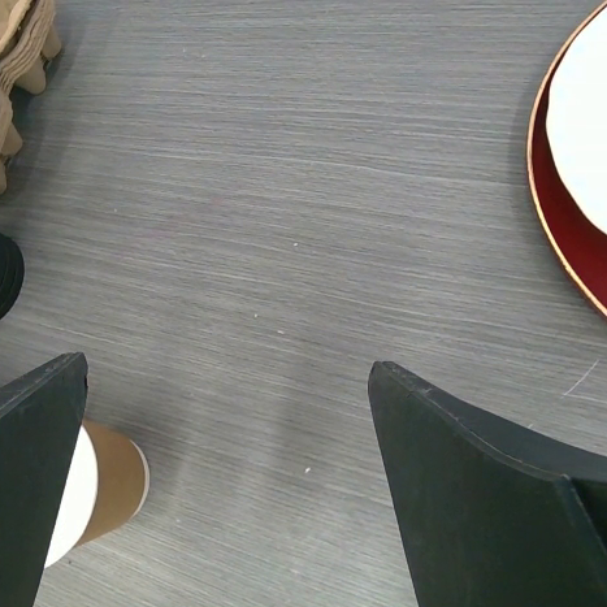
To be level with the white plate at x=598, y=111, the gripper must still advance 19 cm.
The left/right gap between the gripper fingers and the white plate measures 21 cm to the right.
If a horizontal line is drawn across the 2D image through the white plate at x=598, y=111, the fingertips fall below it.
